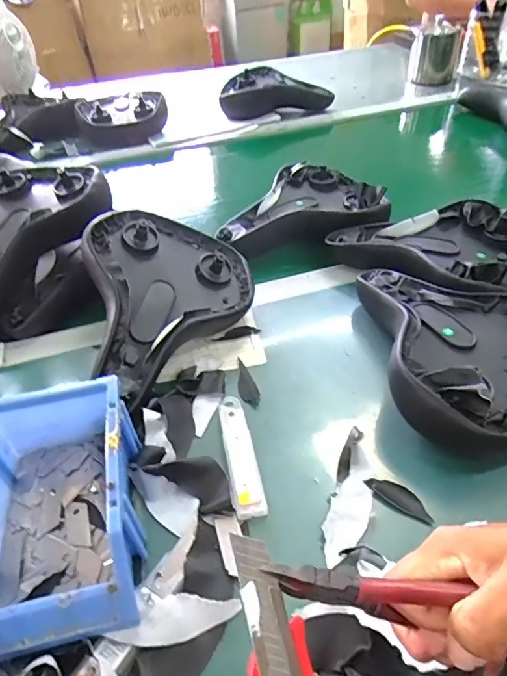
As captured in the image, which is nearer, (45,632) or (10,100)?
(45,632)

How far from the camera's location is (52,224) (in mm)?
558

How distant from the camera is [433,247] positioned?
573 mm

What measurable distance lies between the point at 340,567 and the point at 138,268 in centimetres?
35.1

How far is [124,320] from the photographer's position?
472mm

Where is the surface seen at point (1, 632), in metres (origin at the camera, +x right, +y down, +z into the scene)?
(-0.159, 0.185, 0.299)

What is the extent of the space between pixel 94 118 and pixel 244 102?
0.324 metres

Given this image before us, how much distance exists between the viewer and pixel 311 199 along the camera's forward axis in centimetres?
70.0

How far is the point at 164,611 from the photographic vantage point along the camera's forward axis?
32.6cm

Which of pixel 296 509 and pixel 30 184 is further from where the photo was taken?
pixel 30 184

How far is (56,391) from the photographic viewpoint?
0.401 metres

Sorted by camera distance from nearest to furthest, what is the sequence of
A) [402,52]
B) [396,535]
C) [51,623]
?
[51,623]
[396,535]
[402,52]

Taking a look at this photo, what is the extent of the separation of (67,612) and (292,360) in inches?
11.92

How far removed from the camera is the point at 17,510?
15.42 inches

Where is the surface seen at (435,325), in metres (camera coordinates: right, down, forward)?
(0.182, -0.013, 0.474)

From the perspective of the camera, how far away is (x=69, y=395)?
402mm

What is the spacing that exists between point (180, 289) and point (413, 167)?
124.9 cm

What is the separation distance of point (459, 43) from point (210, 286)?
1045mm

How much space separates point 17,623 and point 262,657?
0.573 ft

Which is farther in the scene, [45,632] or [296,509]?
[296,509]

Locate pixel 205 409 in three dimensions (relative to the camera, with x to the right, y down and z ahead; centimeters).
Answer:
(-4.7, 7.0, 46.4)

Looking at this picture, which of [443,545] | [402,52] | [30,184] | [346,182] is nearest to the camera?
[443,545]

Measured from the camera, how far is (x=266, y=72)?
1.124m
